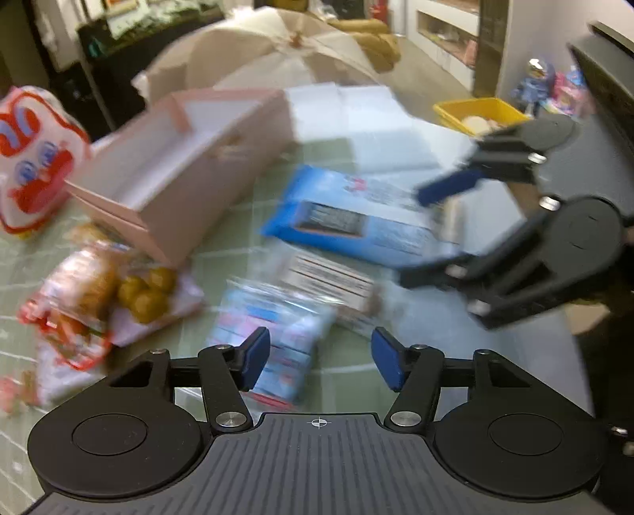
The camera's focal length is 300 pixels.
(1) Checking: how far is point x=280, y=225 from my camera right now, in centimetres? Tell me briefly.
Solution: 22.4 centimetres, roughly.
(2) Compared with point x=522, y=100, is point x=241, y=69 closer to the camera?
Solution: yes
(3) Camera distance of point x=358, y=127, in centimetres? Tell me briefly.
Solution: Somewhere near 32.3 centimetres.
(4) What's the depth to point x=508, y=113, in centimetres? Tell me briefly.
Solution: Looks like 133.7 centimetres.
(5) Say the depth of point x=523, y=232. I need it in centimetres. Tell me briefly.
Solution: Close to 11.6 centimetres.
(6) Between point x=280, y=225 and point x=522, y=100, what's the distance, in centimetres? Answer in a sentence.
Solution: It's about 217.7 centimetres.
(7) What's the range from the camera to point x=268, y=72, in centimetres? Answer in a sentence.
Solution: The camera is 46.4 centimetres from point x=268, y=72.
